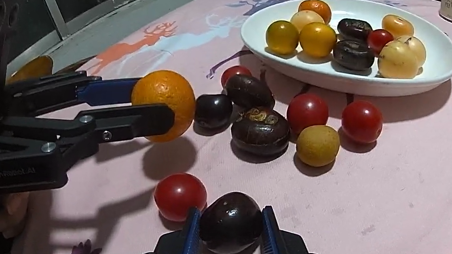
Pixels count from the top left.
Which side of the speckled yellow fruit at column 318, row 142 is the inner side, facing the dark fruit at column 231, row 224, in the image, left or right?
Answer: left
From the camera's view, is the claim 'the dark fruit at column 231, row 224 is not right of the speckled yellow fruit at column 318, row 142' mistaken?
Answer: no
